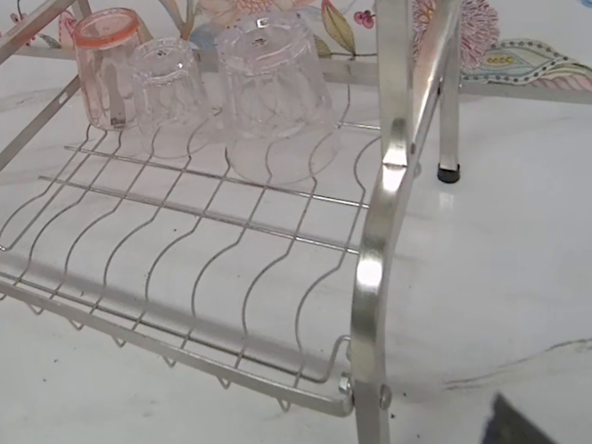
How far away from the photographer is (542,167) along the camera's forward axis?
1.625ft

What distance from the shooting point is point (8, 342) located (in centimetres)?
42.5

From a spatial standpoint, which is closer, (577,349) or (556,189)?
(577,349)

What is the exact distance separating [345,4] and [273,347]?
0.341m

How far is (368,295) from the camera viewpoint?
264 mm

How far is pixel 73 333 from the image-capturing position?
42.8cm

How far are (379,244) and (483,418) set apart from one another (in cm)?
15.3

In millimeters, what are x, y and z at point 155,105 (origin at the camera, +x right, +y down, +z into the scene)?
(-107, -83, 438)

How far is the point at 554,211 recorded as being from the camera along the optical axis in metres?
0.465

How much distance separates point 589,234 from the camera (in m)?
0.450

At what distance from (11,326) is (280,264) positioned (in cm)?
20.4

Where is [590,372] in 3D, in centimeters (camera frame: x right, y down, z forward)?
(15.6, 7.1, 38.8)

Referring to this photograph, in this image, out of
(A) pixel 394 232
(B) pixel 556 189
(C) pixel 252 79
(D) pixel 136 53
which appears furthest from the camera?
(B) pixel 556 189

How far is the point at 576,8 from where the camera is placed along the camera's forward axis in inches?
21.41

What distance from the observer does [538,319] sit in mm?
412

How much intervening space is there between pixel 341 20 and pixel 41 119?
1.038 ft

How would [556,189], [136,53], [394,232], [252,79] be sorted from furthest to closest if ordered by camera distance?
1. [556,189]
2. [136,53]
3. [252,79]
4. [394,232]

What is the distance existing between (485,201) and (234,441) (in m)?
0.241

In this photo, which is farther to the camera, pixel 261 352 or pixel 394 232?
pixel 261 352

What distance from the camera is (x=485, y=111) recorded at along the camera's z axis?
0.544 metres

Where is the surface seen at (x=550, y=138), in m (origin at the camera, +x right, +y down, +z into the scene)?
(0.194, -0.067, 0.513)

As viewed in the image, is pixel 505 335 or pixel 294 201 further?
pixel 294 201

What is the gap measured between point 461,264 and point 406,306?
5.0 cm
